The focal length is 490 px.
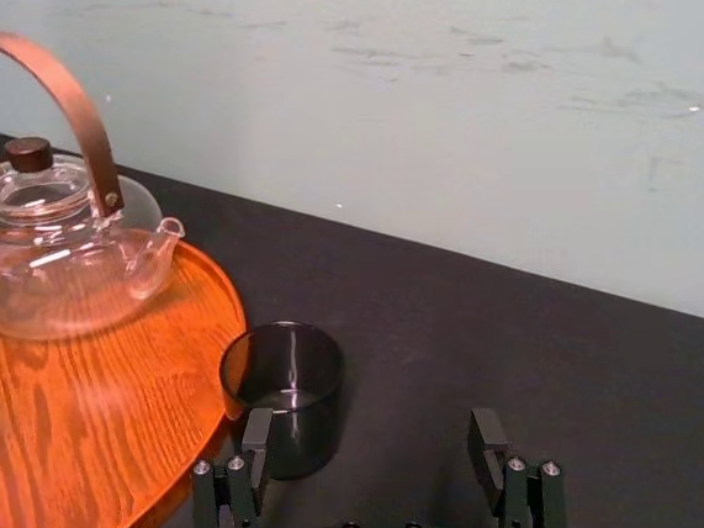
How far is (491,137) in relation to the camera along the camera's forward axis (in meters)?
0.40

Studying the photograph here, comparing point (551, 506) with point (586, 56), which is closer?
point (551, 506)

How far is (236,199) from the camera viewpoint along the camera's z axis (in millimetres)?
527

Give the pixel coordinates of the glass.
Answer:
(281, 387)

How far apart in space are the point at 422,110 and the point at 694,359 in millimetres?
280

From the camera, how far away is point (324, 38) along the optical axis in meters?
0.41

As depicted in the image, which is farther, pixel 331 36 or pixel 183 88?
pixel 183 88

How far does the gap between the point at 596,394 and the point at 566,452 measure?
57 mm

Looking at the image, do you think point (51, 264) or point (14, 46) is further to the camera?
point (51, 264)

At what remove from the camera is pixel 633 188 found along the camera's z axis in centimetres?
36.8

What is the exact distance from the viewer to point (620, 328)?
1.210 feet

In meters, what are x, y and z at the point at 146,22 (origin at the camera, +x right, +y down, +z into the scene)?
(-0.202, -0.237, 0.481)

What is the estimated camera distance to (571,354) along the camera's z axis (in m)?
0.34

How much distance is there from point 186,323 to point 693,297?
0.40 meters

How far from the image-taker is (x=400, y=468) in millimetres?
267

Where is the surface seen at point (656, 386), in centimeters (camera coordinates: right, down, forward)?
(20.5, 8.3, 32.1)

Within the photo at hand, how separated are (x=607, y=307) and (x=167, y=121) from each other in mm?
472

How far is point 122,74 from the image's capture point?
0.53 m
